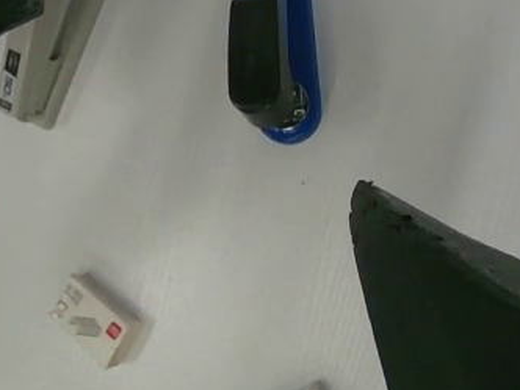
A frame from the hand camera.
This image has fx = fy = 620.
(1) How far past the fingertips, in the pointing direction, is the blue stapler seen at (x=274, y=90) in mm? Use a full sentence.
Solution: The approach-axis offset between the TCP and the blue stapler is 118 mm.
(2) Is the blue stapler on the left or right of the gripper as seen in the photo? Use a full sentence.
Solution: To reach the blue stapler, the hand has to go right.
